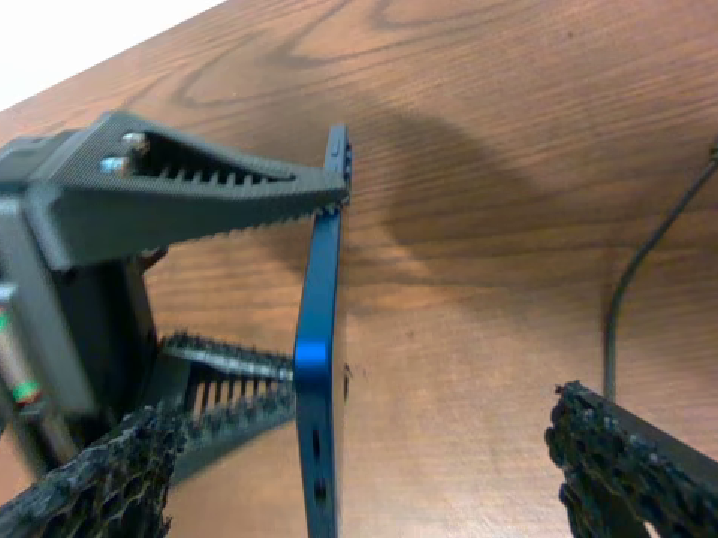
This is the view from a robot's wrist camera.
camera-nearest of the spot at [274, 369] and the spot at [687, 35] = The spot at [274, 369].
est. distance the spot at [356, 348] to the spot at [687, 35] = 28.1 cm.
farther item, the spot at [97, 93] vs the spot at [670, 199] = The spot at [97, 93].
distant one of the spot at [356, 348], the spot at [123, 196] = The spot at [356, 348].
